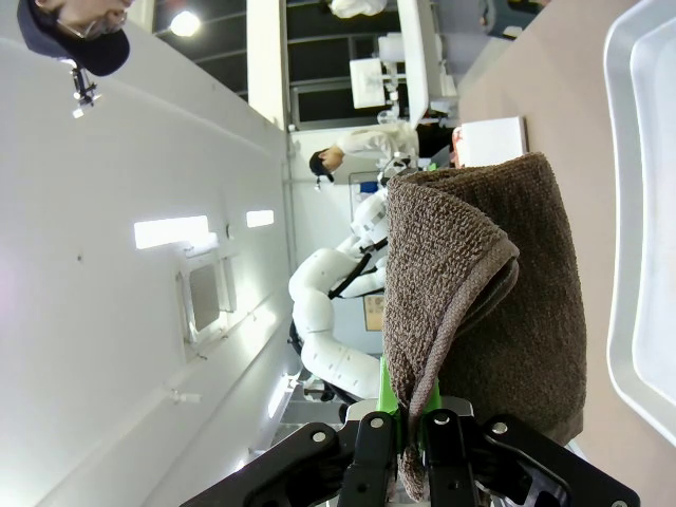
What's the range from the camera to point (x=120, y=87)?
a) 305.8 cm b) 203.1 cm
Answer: b
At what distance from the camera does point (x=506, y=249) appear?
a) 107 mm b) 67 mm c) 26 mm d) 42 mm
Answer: a
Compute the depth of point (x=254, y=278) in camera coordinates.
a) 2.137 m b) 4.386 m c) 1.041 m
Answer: b
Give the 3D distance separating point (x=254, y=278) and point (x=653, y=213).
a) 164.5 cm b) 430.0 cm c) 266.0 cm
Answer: b
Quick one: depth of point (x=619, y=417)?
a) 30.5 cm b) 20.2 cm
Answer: a
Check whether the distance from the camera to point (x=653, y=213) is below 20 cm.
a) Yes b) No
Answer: b
